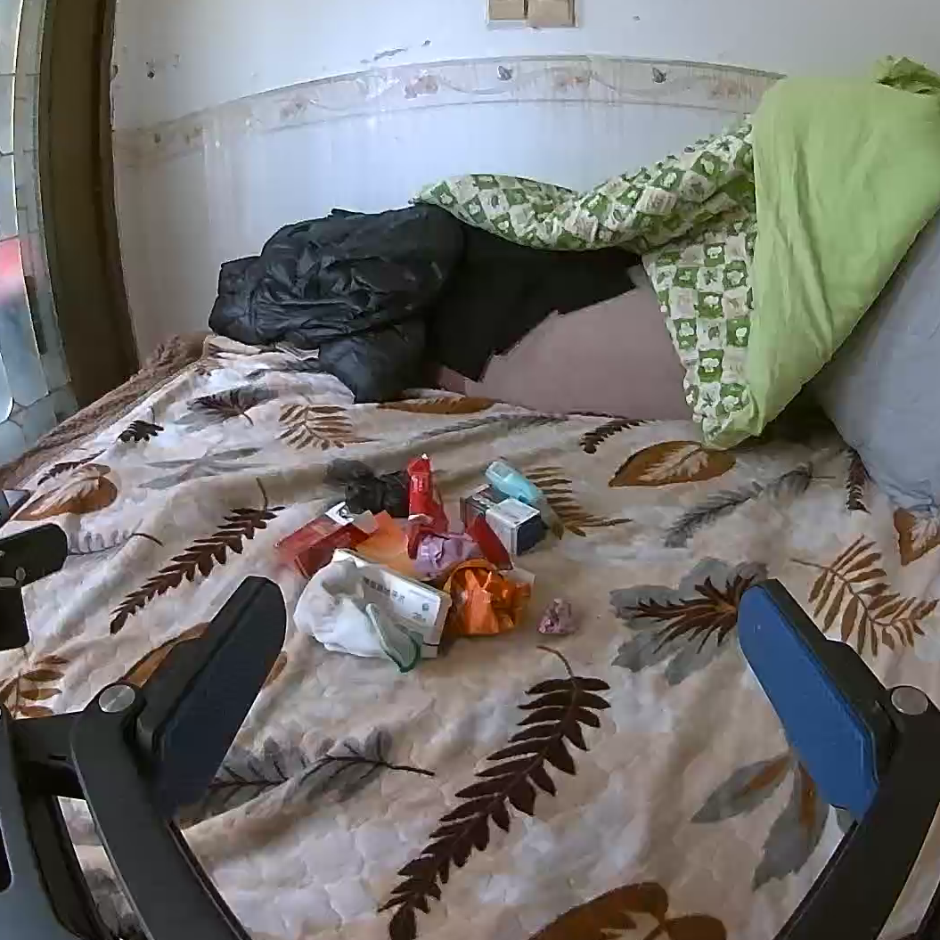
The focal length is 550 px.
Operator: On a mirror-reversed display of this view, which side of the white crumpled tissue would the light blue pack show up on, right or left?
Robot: Left
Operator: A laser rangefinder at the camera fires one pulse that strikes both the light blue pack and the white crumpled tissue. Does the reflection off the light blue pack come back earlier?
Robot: No
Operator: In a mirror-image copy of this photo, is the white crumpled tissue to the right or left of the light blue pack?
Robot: Right
